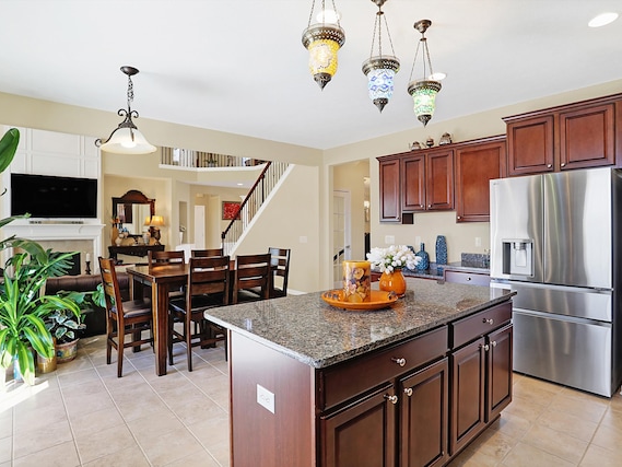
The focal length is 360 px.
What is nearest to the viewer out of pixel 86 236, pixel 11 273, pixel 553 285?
pixel 553 285

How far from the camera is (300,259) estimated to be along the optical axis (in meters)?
6.81

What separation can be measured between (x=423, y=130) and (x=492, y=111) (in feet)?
2.91

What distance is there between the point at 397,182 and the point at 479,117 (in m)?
1.21

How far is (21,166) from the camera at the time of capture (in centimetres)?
641

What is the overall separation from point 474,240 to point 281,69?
119 inches

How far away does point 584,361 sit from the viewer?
2.96 meters

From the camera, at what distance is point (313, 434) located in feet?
4.20

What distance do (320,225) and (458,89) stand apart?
10.8 ft

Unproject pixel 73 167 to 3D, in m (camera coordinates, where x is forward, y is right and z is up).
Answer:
(6.95, -4.55, 1.26)

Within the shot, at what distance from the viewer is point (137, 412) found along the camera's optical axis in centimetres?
264

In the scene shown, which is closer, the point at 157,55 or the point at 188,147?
the point at 157,55

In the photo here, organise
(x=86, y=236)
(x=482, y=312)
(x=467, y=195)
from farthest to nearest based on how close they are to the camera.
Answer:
(x=86, y=236), (x=467, y=195), (x=482, y=312)

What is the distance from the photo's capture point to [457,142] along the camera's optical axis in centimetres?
431

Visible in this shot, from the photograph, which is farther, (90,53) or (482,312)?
(90,53)

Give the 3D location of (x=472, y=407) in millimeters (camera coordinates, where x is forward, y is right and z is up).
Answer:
(2078, 918, -986)

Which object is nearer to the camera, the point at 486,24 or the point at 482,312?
the point at 482,312

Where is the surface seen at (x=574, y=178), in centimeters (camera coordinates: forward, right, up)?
(297, 213, 44)

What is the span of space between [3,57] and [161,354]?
2.79m

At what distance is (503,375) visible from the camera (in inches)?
93.1

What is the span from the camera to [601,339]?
2.89 metres

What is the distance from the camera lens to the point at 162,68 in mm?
3161

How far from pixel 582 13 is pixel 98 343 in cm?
523
